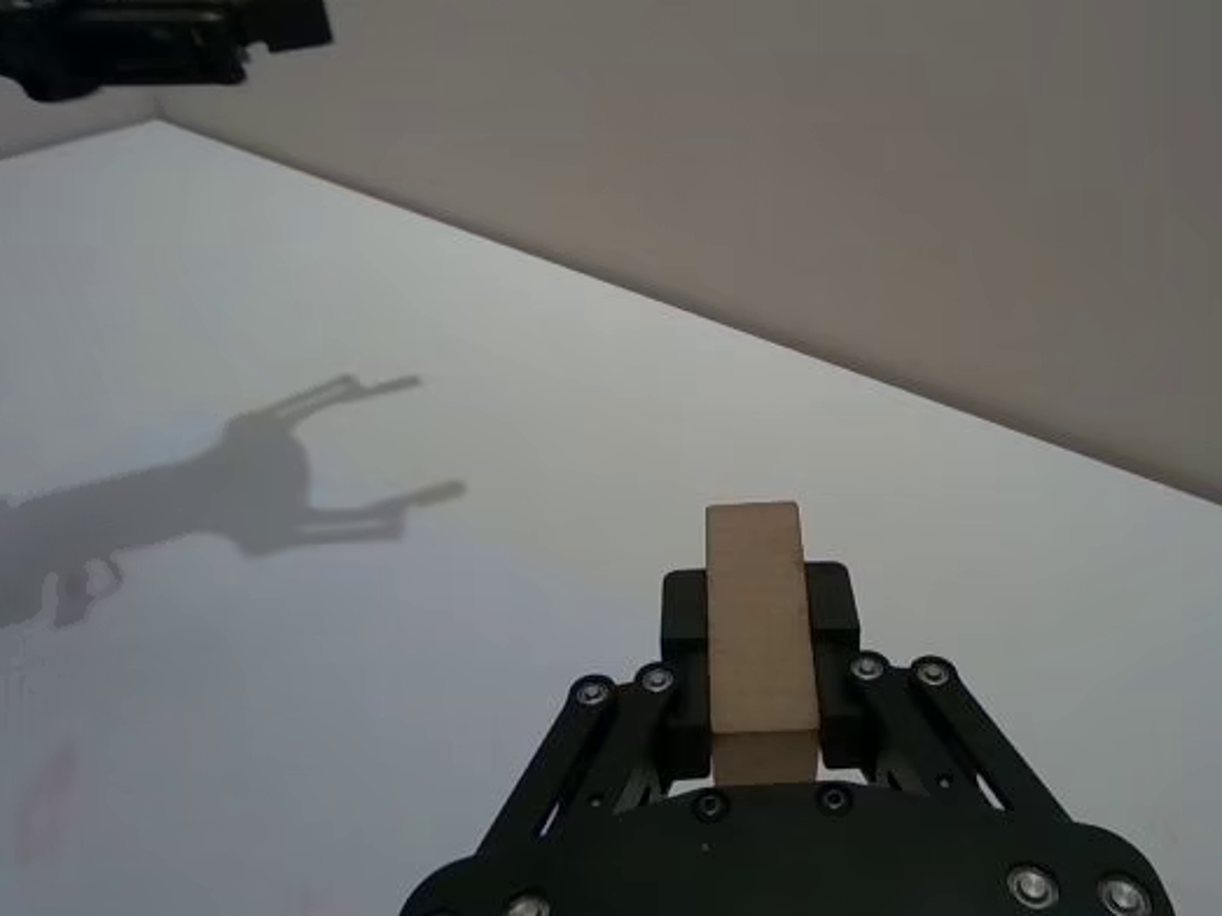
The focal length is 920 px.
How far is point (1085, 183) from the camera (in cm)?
37.9
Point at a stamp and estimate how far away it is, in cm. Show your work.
Position in the image: (758, 641)
Edges: (707, 645), (815, 640)
Span in pixels = sqrt((815 - 707)^2 + (645 - 640)^2) = 108 px
Real span: about 1.7 cm
Depth = focal length * real span / span in pixels = 920 * 1.7 / 108 = 14.5 cm
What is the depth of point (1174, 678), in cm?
33.3
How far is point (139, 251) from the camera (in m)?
0.55
